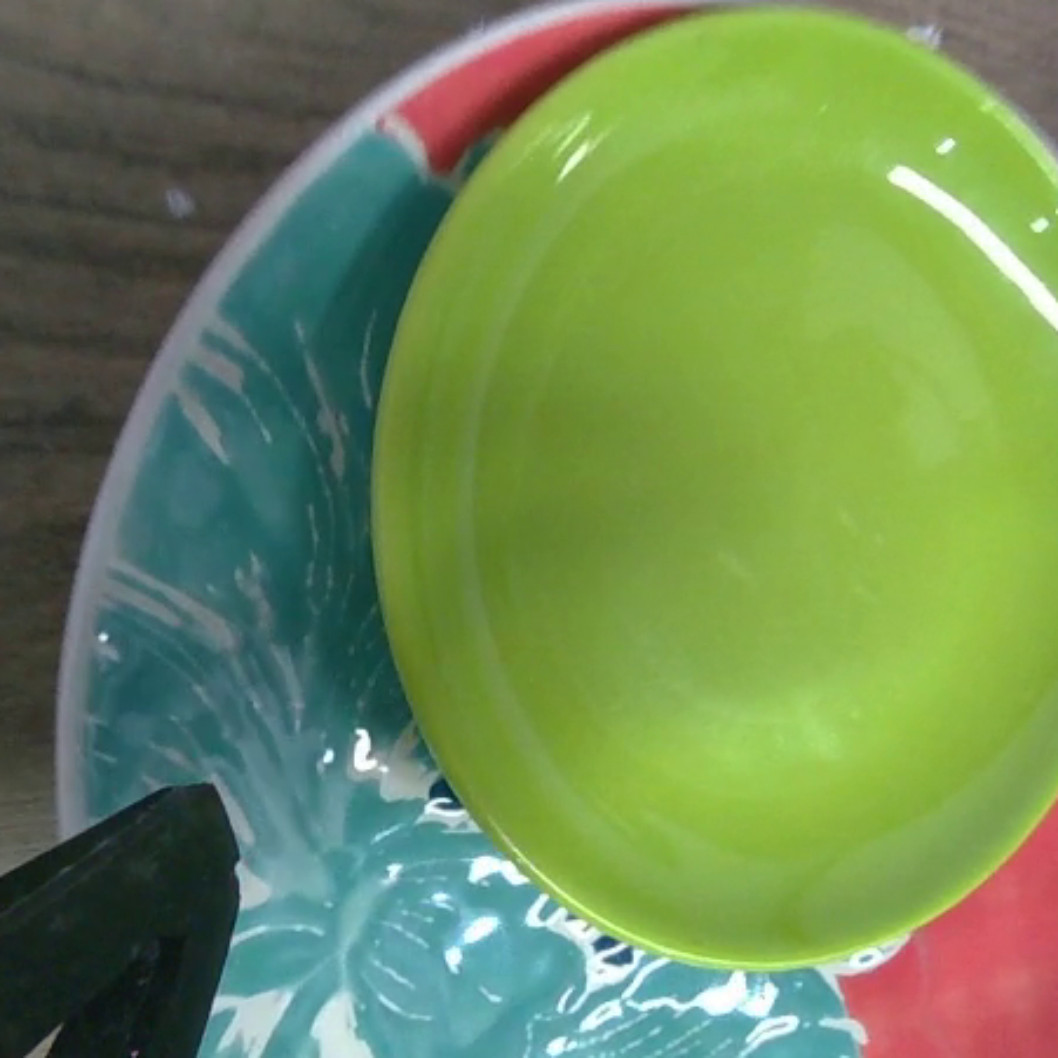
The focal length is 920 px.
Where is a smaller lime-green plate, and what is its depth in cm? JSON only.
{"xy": [761, 517], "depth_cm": 15.9}
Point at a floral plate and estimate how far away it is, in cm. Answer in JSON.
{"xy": [228, 660], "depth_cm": 11.3}
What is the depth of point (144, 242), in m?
0.136
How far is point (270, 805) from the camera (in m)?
0.118
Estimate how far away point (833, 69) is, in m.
0.147
